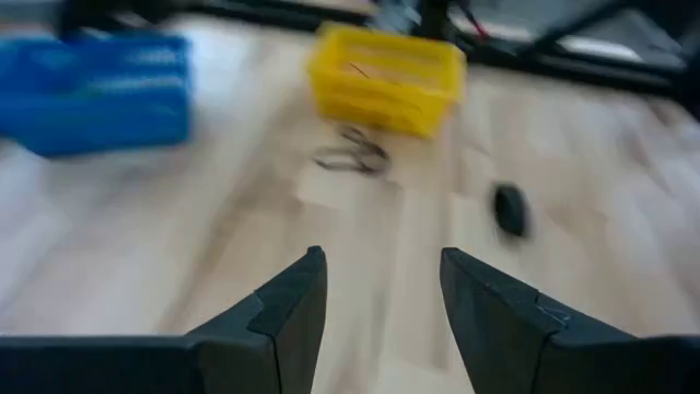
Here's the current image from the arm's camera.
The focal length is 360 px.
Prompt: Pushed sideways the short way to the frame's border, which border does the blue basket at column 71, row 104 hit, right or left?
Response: left

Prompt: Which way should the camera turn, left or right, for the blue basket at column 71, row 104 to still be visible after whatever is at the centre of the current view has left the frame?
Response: left

